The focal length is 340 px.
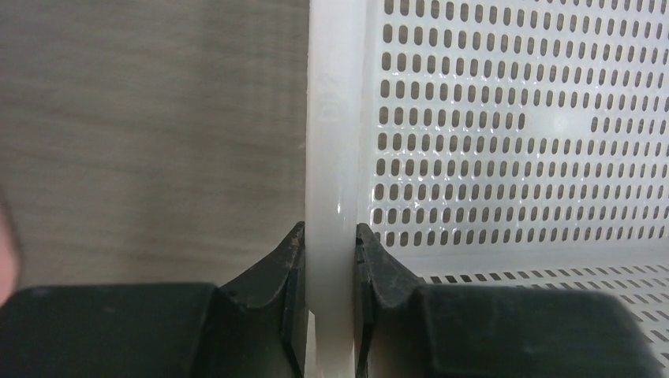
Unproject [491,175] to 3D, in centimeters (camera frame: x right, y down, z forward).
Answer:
(10.4, -1.1, 22.6)

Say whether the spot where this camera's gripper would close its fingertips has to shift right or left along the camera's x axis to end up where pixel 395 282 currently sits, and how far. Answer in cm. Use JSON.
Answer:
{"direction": "right", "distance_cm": 1.7}

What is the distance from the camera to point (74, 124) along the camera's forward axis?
0.630 ft

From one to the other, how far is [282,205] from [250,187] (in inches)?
0.88

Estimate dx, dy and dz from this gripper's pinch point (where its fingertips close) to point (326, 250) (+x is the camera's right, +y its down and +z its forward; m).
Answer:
(0.000, 0.001, -0.040)

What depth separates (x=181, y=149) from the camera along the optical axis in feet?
0.664

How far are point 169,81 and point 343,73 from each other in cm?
13.6

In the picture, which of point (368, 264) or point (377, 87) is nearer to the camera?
point (368, 264)

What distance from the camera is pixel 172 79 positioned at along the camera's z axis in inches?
7.66

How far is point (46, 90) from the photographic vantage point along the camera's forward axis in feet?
0.612

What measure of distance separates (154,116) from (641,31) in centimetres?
31.6

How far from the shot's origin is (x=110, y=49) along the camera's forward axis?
0.187 meters

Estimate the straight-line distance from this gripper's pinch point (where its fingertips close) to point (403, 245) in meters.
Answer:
0.090

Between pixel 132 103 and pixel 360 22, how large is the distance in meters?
0.152

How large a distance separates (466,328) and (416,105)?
0.192 m

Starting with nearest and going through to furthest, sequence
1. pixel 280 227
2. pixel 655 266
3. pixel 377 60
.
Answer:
1. pixel 377 60
2. pixel 280 227
3. pixel 655 266

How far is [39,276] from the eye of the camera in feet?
0.671

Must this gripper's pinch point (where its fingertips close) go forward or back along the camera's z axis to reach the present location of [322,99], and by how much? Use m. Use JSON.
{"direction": "back", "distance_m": 0.044}

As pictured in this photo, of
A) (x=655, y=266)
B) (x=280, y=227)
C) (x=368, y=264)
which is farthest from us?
(x=655, y=266)

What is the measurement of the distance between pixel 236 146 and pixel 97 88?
8.2 cm

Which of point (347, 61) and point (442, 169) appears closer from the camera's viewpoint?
point (347, 61)

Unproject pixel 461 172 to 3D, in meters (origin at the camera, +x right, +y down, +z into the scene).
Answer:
(0.083, -0.013, 0.222)

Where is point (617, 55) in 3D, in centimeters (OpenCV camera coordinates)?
(18.9, -9.1, 22.5)

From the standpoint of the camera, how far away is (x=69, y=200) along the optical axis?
19.9cm

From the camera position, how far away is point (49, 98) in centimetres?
18.8

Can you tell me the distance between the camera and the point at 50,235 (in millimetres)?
201

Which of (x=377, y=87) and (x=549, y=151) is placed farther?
(x=549, y=151)
